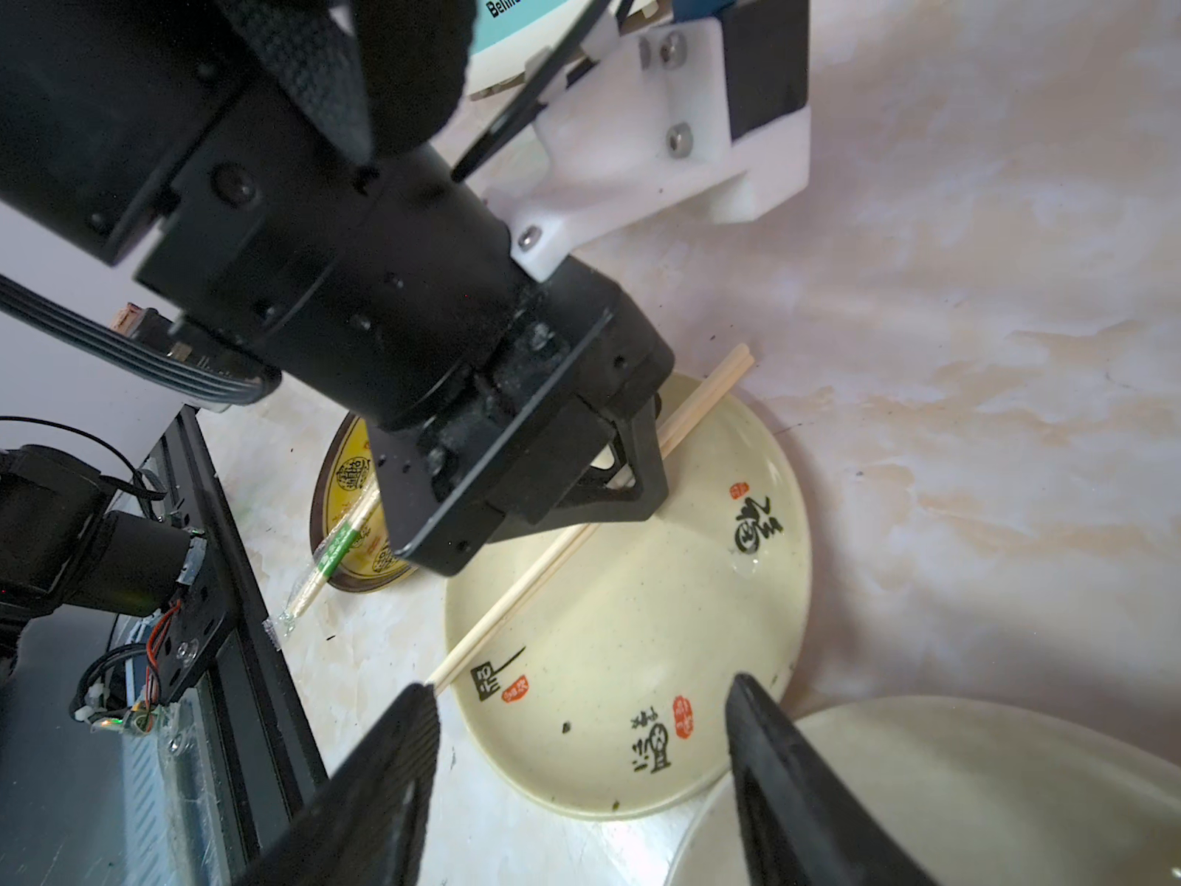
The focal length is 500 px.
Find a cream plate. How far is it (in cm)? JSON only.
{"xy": [593, 690], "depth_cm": 17.8}
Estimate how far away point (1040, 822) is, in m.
0.109
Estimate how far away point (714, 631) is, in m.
0.165
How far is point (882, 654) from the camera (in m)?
0.143
